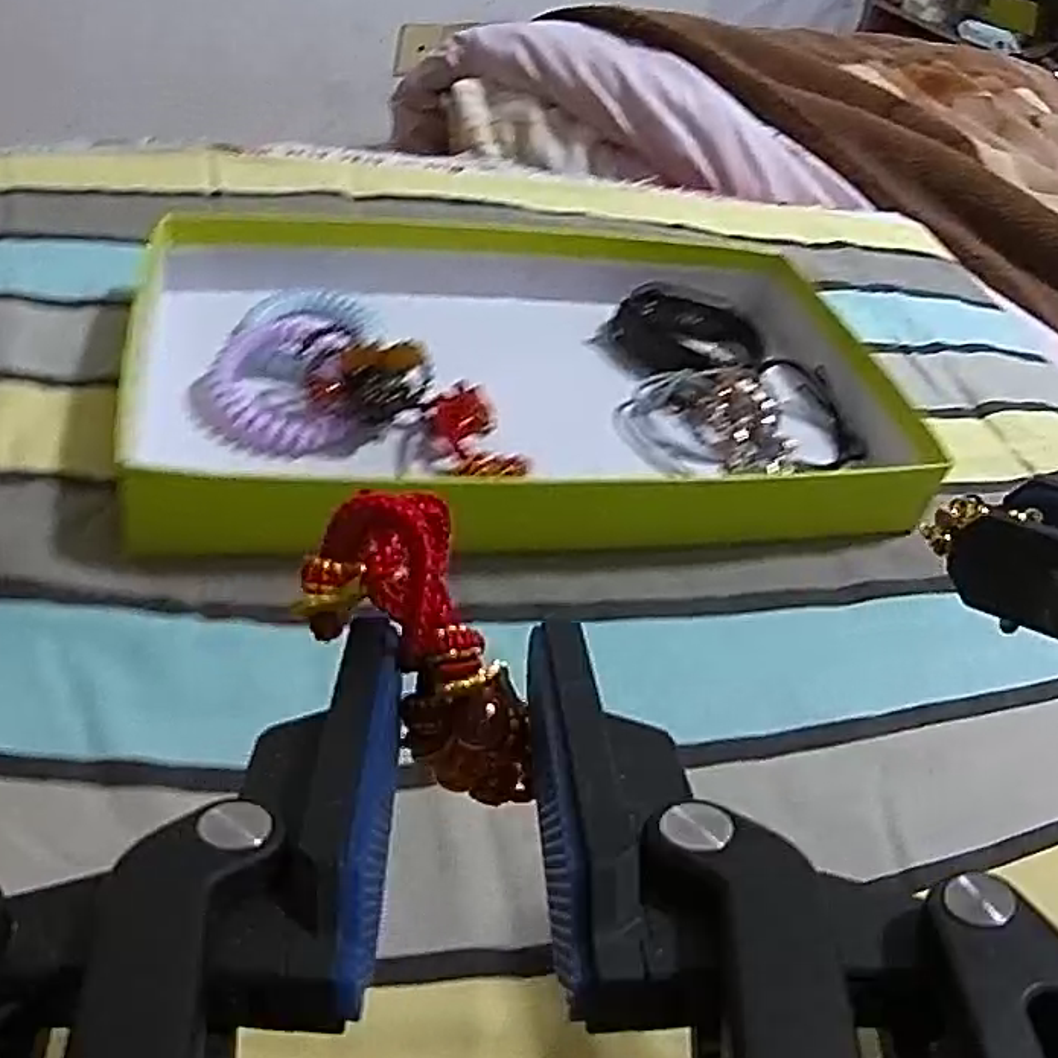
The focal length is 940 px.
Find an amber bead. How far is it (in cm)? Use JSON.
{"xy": [437, 652], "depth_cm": 11.3}
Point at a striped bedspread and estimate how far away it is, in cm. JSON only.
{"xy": [19, 652], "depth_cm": 22.0}
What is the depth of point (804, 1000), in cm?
5.6
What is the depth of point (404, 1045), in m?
0.16
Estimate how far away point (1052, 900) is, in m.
0.20
